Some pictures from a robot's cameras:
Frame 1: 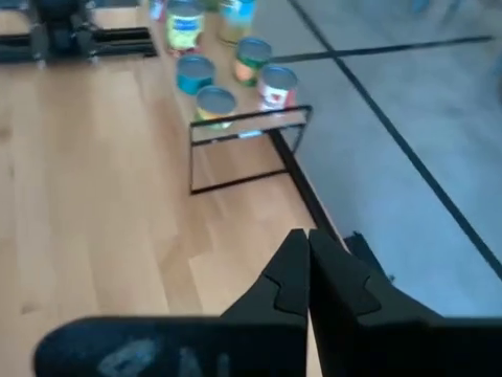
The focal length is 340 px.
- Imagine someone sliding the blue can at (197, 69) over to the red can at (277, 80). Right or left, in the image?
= right
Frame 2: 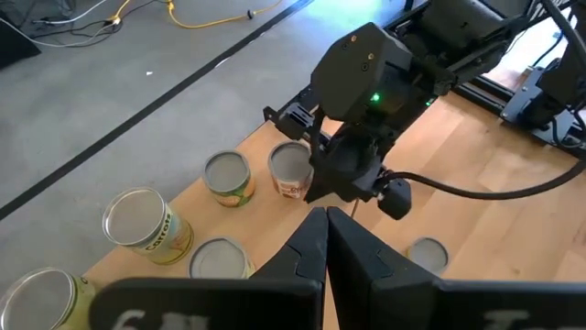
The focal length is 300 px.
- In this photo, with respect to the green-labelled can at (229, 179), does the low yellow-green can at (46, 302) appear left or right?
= left
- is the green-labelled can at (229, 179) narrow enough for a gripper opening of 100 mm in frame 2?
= Yep
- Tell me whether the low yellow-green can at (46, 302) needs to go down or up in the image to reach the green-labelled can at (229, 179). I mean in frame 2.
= up
